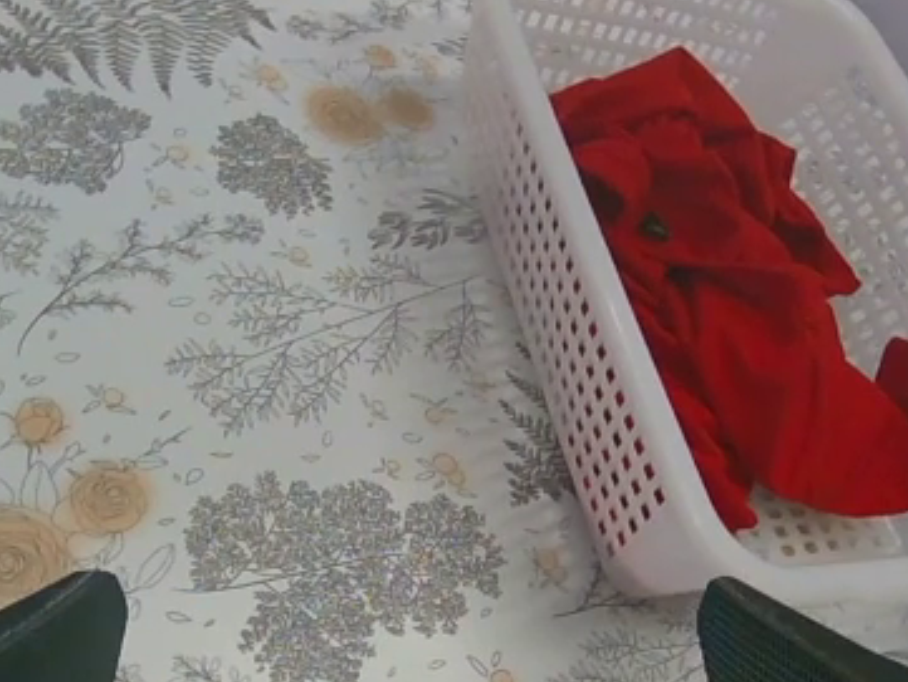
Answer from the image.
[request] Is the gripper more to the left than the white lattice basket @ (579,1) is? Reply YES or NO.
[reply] YES.
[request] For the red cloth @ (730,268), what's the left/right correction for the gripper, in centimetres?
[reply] The lateral move that lines the hand up with the red cloth @ (730,268) is 14.8 cm to the right.
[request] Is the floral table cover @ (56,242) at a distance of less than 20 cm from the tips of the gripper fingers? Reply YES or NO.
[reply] NO.
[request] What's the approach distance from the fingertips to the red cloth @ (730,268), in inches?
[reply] In the pointing direction, the distance still to close between the jaws and the red cloth @ (730,268) is 11.4 in.
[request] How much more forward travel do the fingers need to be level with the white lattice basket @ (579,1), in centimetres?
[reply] The forward distance from the fingertips along the tool axis to the white lattice basket @ (579,1) is 42.3 cm.
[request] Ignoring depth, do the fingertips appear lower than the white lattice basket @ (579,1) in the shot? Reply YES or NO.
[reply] YES.
